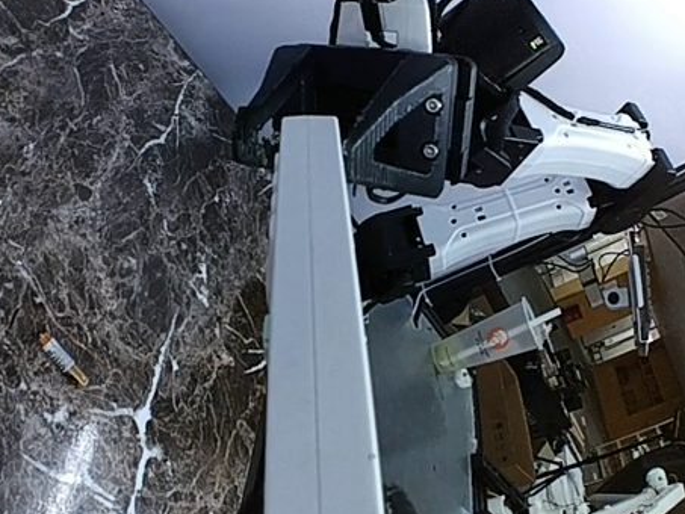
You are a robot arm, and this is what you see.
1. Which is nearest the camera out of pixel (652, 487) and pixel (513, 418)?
pixel (652, 487)
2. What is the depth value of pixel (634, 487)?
212.6 cm
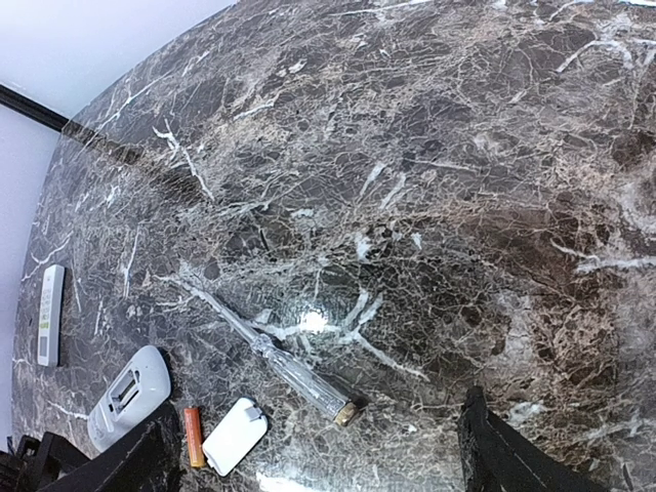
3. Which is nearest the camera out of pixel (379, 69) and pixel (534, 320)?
pixel (534, 320)
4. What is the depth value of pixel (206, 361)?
22.6 cm
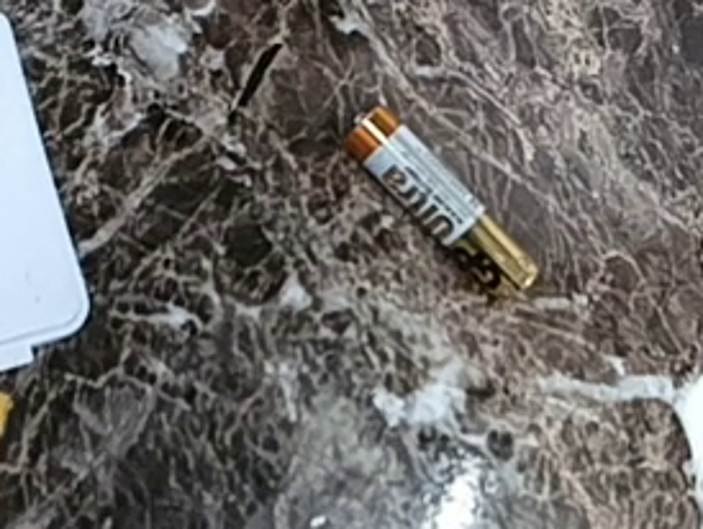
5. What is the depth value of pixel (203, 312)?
14.0 cm
